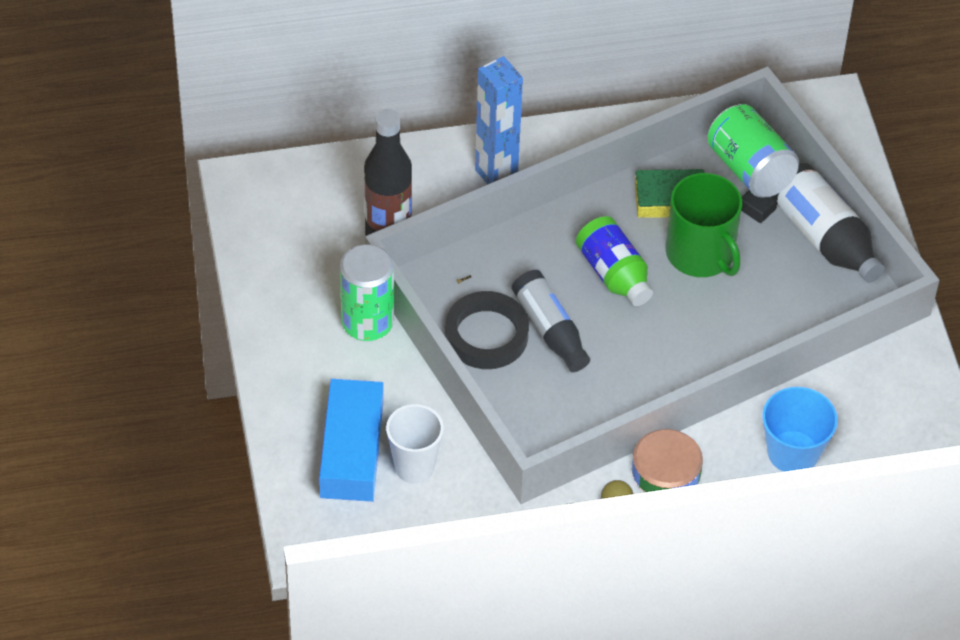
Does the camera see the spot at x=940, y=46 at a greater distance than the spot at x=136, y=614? Yep
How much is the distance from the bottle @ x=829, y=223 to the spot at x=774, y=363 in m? Approximately 0.21 metres
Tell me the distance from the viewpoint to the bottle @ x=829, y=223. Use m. Approximately 3.78 metres
